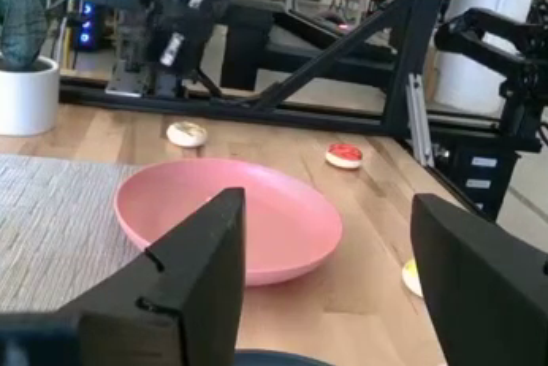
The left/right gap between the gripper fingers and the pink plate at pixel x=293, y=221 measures 0.8 cm to the left.
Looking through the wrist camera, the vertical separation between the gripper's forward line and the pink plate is 17.4 cm down.
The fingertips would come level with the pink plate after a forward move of 29.2 cm.
